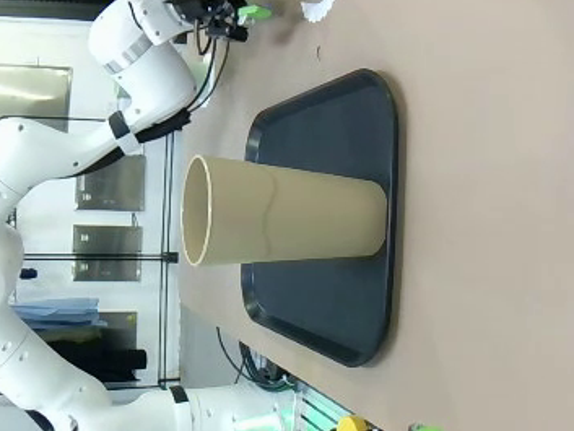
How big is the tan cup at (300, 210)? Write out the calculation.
True size ≈ 16.9 cm
Endpoints: (182, 210), (386, 210)
Apparent size = 386 - 182 = 204 px
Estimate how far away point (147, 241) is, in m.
4.42
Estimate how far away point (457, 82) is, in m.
0.39
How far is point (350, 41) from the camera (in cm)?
53.0
